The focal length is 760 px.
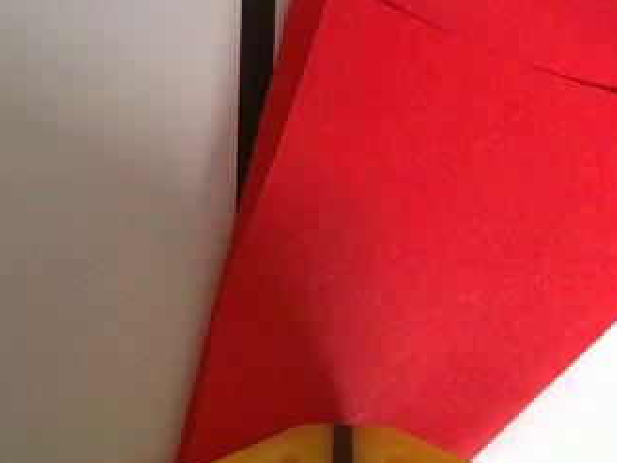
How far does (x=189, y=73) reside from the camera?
79mm

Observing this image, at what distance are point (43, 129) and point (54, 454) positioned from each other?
0.034 m

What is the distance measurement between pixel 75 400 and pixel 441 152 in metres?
0.052

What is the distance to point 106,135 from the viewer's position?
3.02 inches

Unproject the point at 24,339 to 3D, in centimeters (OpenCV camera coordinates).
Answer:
(-2.8, 1.1, 7.7)

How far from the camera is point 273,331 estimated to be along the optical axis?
0.089m

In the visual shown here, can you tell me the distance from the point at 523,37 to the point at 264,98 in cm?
3.8

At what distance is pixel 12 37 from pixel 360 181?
1.63 inches

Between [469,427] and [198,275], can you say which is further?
[469,427]

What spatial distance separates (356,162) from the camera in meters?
0.090

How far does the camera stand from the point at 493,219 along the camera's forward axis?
101 millimetres

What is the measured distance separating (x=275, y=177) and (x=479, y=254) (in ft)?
0.105

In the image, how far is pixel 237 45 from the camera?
0.266 ft

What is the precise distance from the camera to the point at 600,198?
0.363 ft

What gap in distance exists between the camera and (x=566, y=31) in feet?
0.336

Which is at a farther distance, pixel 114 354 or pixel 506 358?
pixel 506 358

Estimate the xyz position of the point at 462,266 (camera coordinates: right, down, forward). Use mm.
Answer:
(20, 4, 100)

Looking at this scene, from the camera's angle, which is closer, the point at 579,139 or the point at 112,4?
the point at 112,4

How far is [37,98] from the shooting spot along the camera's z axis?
73 millimetres

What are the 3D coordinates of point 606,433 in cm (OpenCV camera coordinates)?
(4.8, 3.2, 12.2)
